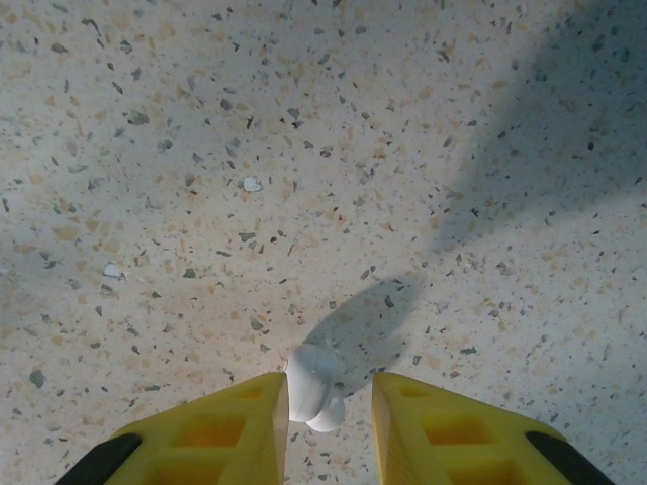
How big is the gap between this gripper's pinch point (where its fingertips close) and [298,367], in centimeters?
1.6

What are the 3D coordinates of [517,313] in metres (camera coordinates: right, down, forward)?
(0.062, 0.022, 0.126)

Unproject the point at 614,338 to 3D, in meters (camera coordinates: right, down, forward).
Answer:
(0.101, 0.032, 0.137)

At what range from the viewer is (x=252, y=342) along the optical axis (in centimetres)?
11.1

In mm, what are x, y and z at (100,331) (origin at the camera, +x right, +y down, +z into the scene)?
(-59, 22, 103)

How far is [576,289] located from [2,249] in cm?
16.4

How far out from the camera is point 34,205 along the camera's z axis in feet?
0.303

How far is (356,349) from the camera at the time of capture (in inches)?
4.66

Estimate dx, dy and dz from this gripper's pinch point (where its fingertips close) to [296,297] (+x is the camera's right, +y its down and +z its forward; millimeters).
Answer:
(-9, -20, 18)

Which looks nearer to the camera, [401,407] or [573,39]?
[401,407]

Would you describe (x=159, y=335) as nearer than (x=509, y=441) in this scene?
No

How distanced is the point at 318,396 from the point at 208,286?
41 millimetres

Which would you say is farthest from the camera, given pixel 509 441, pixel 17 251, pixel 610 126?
pixel 610 126

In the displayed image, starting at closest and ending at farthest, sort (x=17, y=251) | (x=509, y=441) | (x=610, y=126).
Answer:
(x=509, y=441) → (x=17, y=251) → (x=610, y=126)

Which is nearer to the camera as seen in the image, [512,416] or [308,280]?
[512,416]

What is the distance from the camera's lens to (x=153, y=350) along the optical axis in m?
0.107

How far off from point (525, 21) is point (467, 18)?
0.054 ft

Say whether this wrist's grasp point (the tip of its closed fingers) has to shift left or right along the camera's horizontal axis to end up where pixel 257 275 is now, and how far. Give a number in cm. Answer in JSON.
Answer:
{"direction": "left", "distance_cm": 2.0}

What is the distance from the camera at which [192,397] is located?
11.2 centimetres

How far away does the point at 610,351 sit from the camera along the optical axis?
0.138 m

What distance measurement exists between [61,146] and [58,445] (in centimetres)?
8.1

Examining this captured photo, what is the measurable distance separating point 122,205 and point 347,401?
8.5cm

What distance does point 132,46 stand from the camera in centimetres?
8.8

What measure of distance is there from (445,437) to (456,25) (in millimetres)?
96

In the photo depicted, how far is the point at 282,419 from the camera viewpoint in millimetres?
83

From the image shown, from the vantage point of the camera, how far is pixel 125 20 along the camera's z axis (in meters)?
0.086

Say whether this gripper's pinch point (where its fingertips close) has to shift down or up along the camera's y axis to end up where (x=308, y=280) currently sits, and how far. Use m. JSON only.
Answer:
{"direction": "up", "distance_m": 0.025}
